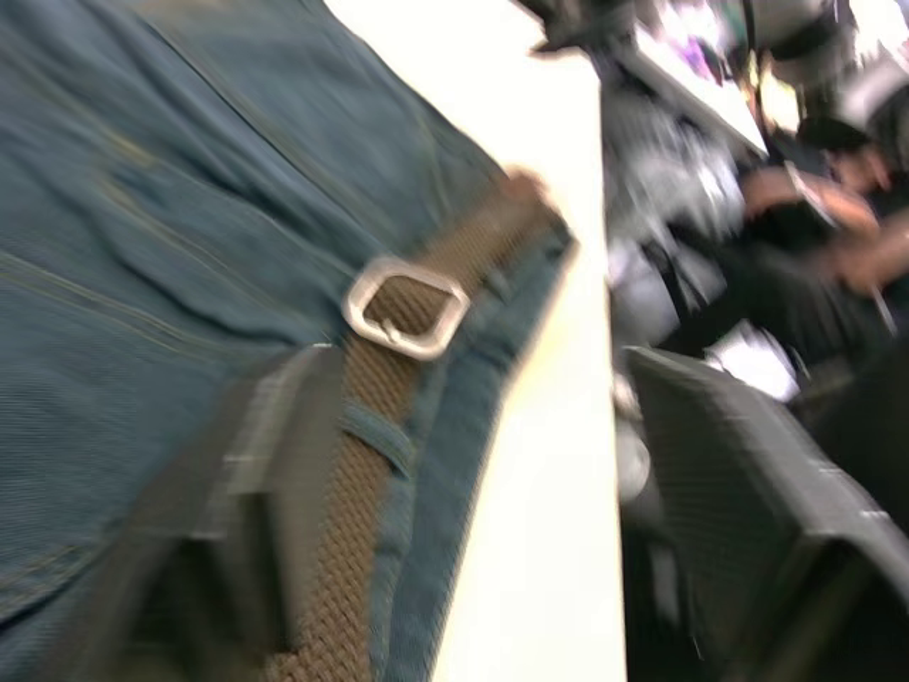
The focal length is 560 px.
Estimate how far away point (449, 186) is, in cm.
34.9
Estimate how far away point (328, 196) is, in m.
0.281
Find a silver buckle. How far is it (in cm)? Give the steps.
Position in the image: (423, 347)
Opposite edges: (352, 286), (456, 328)
Span in pixels = √((456 − 352)² + (328 − 286)²) = 112 px
Physical span ≈ 4.7 cm
Depth = focal length × physical span / span in pixels = 560 × 4.7 / 112 = 23.5 cm
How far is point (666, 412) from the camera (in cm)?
8.6
